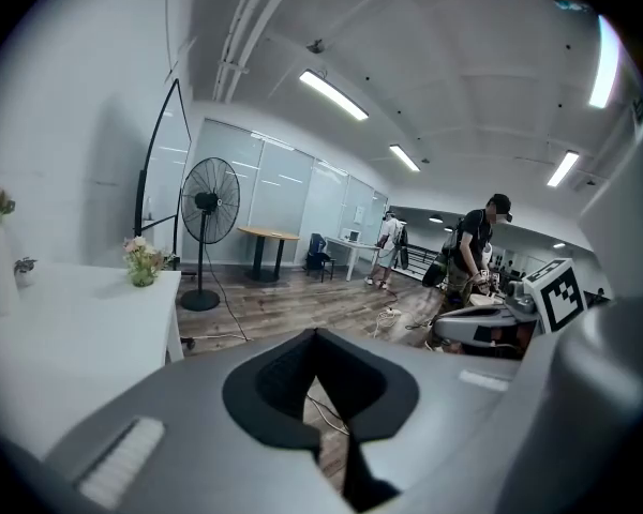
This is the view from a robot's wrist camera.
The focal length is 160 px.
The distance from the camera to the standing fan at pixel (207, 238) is 4.4 feet.
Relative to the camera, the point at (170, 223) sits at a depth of 6.2 feet.
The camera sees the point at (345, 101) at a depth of 5.7 feet.
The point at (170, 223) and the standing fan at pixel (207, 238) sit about 4.5 feet from each other.
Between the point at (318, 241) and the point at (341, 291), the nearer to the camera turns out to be the point at (341, 291).
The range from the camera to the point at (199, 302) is 4.5 feet.
